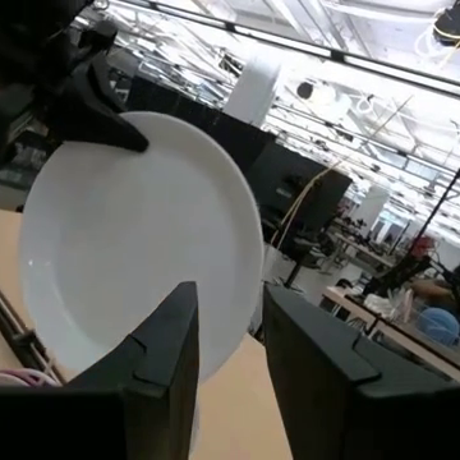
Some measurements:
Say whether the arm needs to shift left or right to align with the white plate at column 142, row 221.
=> left
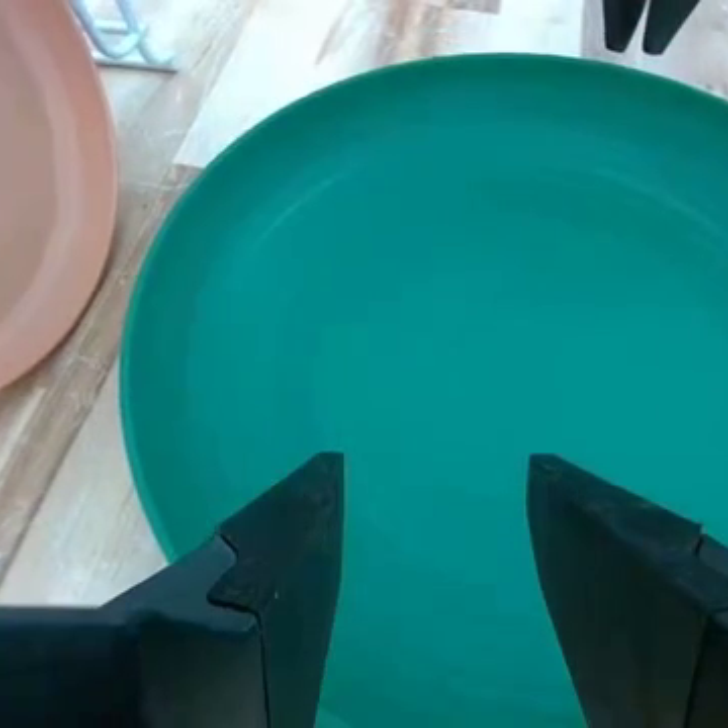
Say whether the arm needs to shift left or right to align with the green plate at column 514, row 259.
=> right
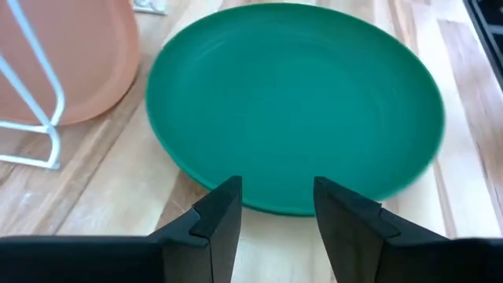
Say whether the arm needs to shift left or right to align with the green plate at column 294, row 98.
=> right
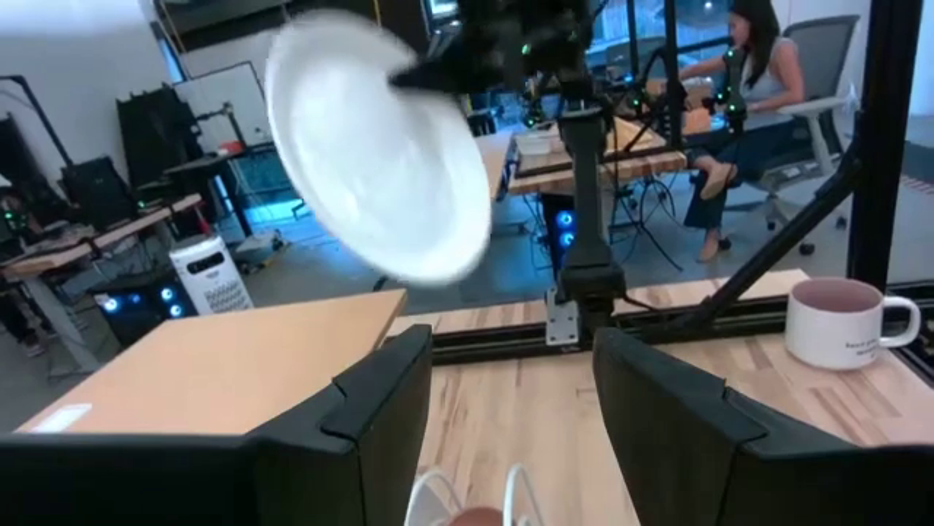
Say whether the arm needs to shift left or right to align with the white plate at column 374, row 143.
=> left
